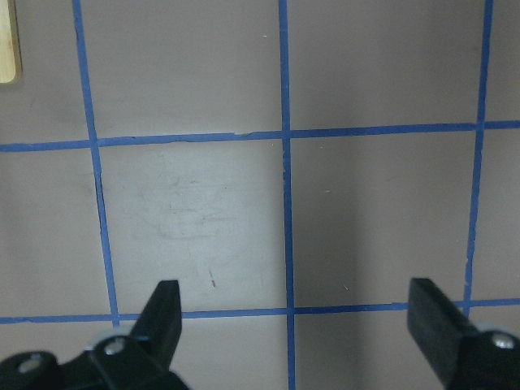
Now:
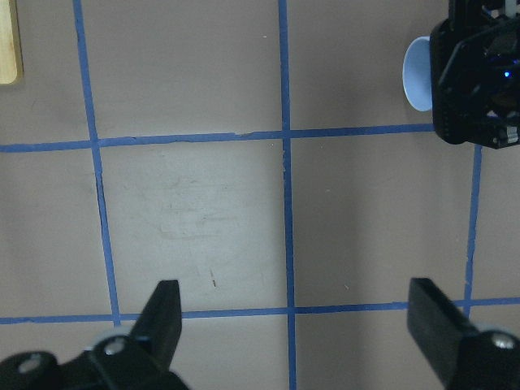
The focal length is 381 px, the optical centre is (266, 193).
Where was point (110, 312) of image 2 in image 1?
[109, 312]
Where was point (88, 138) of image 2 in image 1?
[87, 138]
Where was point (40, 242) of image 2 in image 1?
[39, 242]
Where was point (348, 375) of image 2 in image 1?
[347, 376]
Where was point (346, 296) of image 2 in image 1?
[346, 297]
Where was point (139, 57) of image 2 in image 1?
[138, 56]
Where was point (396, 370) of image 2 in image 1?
[395, 371]
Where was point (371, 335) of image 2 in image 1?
[371, 335]
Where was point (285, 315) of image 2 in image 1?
[284, 316]
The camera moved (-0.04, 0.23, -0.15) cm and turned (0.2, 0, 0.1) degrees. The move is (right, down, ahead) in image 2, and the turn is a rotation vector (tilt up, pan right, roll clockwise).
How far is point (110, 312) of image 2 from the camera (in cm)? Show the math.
Match in image 1: (109, 312)
Lens distortion: small
Without the rotation = (109, 312) rotated by (-0.2, 0, -0.1) degrees = (109, 314)
Parallax in y = 314 - 312 = 2 px, too small to triangulate
Depth by eye ~ 51.6 cm
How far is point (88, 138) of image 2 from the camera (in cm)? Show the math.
Match in image 1: (87, 138)
Lens distortion: small
Without the rotation = (87, 138) rotated by (-0.2, 0, -0.1) degrees = (87, 140)
Parallax in y = 140 - 138 = 2 px, too small to triangulate
Depth by eye ~ 46.8 cm
